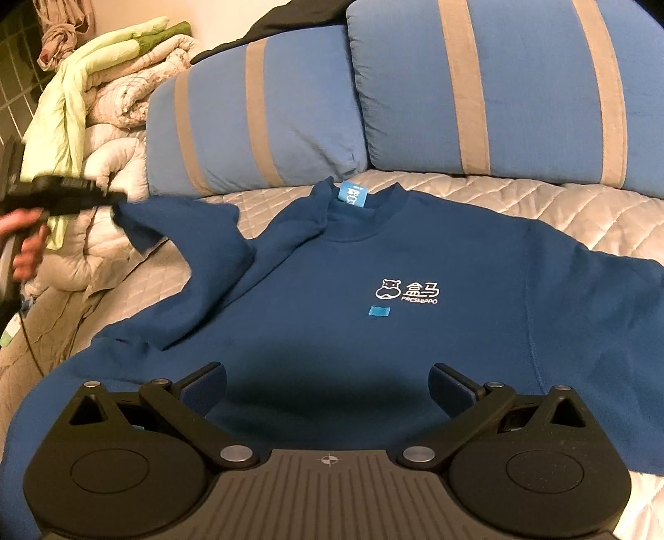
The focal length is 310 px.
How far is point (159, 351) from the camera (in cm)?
31.9
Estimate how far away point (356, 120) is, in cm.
45.9
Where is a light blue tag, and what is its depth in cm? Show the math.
Pixel: (351, 194)
Opposite edges: (340, 189), (366, 198)
Size in pixels = √((366 − 340)² + (198 − 189)²) = 28 px
Actual size ≈ 3.9 cm
Depth = focal length × actual size ÷ size in pixels = 310 × 3.9 ÷ 28 = 43.2 cm
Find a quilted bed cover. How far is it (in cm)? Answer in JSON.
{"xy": [584, 214], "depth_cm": 26.1}
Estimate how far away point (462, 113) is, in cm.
35.0
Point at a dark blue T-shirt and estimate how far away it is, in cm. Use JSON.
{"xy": [496, 297], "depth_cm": 24.1}
